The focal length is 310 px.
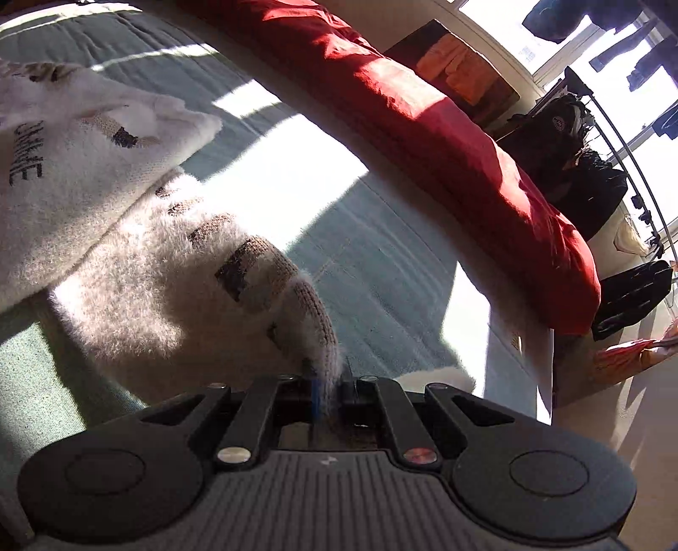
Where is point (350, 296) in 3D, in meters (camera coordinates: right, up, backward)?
(0.027, -0.005, -0.377)

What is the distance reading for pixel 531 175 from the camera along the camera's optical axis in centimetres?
113.3

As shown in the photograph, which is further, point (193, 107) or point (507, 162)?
point (507, 162)

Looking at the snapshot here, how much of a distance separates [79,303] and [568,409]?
2.067m

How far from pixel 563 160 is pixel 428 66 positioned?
874mm

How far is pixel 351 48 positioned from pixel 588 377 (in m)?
2.046

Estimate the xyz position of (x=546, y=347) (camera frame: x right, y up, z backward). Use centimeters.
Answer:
(58.4, -14.8, -68.7)

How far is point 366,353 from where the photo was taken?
348 millimetres

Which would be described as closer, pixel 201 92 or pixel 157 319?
pixel 157 319

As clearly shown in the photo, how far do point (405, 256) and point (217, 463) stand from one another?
0.465m

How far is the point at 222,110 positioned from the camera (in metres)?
0.442

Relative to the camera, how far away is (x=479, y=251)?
65.8 centimetres

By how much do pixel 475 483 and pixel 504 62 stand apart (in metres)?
2.416

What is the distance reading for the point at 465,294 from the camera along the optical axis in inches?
21.19

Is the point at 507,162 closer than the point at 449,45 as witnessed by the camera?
Yes

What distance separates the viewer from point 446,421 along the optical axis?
69mm

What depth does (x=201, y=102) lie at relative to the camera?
42.5 cm

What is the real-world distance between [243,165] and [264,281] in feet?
0.992

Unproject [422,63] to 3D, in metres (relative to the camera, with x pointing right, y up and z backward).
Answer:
(0.496, 1.197, -1.282)

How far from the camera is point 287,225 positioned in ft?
1.255

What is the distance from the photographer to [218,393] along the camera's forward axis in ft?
0.262

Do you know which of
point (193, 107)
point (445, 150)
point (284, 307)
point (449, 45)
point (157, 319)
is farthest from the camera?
point (449, 45)

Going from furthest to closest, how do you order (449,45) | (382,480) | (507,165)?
(449,45), (507,165), (382,480)
